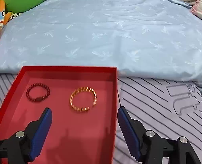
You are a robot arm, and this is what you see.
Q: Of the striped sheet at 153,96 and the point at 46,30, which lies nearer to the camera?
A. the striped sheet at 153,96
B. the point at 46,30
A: A.
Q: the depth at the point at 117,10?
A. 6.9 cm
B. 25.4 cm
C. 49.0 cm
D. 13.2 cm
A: C.
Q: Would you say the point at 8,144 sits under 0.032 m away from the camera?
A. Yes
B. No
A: B.
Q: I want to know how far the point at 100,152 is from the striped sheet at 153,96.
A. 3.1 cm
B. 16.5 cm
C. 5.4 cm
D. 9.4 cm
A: B.
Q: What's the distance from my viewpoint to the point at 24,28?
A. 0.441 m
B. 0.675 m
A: A.
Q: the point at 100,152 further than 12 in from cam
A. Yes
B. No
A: B.
